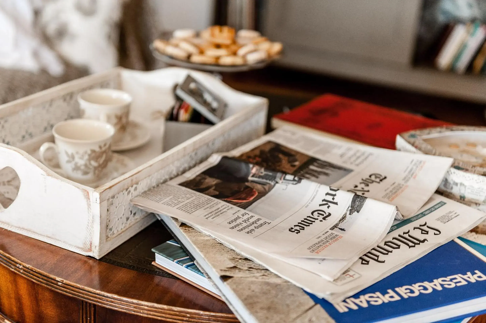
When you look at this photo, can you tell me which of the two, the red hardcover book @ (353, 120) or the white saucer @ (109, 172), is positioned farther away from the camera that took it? the red hardcover book
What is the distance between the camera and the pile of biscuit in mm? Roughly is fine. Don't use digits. one thousand two hundred eighty-eight millimetres
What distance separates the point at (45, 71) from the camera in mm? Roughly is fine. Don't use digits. one thousand five hundred thirty-six millimetres
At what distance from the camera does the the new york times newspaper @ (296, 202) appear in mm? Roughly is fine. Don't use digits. eight hundred forty-nine millimetres
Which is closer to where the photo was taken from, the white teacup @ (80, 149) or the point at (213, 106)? the white teacup @ (80, 149)
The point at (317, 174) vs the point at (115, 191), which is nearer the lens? the point at (115, 191)
